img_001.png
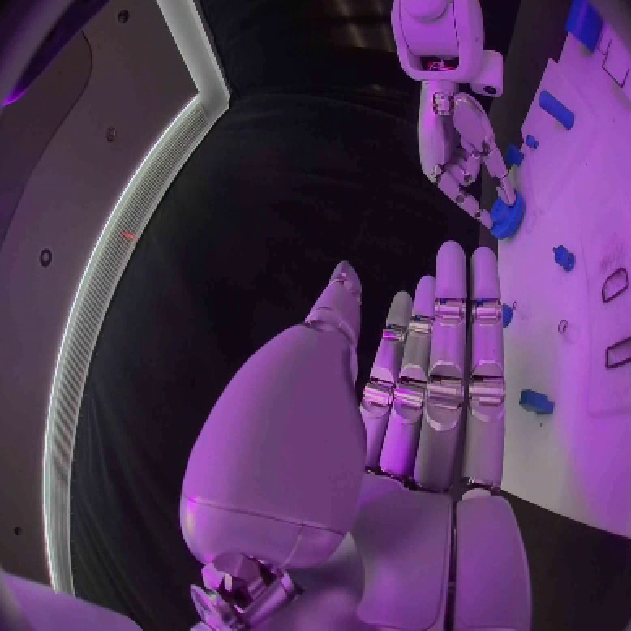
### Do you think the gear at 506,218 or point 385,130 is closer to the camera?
gear at 506,218

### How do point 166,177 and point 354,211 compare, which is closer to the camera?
point 354,211

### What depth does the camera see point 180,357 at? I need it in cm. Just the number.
67.5

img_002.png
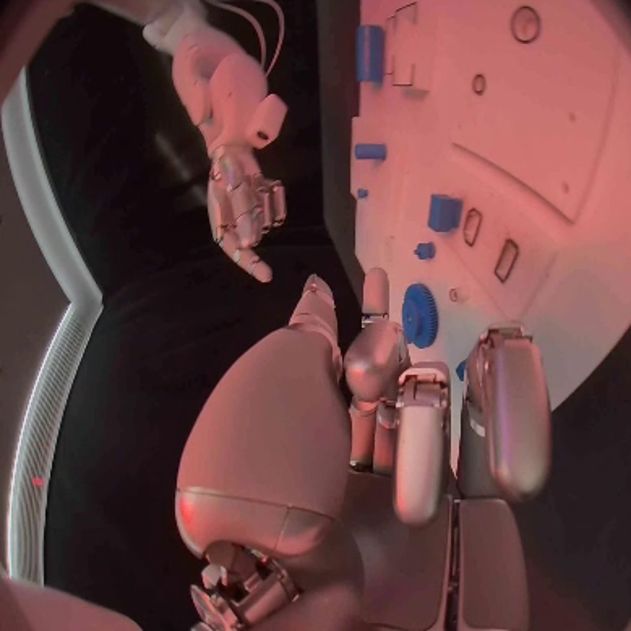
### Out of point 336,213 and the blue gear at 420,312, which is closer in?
blue gear at 420,312

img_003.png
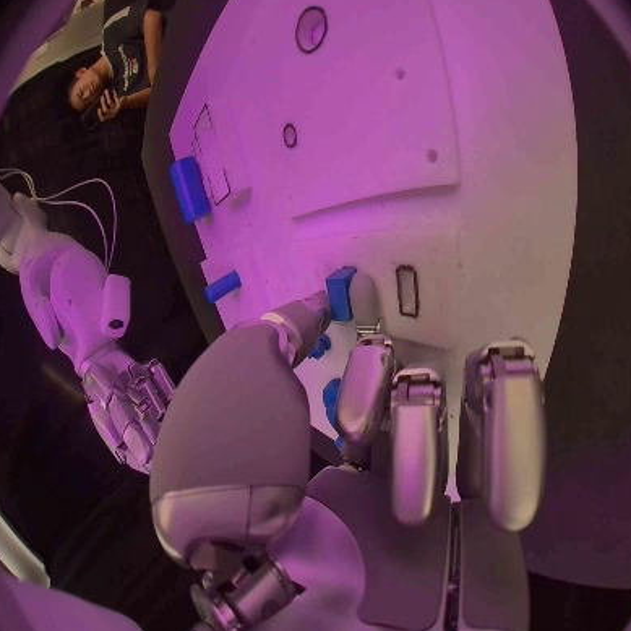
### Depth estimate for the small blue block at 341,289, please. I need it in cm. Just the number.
12.3

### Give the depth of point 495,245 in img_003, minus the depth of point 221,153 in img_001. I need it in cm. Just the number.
-92.7

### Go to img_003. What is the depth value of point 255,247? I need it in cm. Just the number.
20.0

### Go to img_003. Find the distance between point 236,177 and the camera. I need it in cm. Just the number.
15.9

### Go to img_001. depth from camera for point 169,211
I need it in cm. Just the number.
94.4

